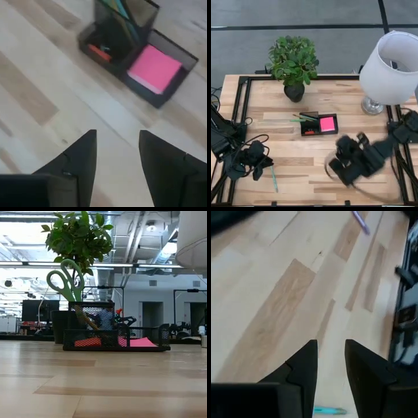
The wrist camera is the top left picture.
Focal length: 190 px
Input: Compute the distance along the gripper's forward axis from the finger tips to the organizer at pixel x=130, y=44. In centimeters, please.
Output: It's 27.0 cm.
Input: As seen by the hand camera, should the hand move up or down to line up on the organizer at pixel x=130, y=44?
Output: The gripper should go up.
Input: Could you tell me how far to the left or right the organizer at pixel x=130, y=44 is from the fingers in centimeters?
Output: 4.4 cm right to line up with the organizer at pixel x=130, y=44.
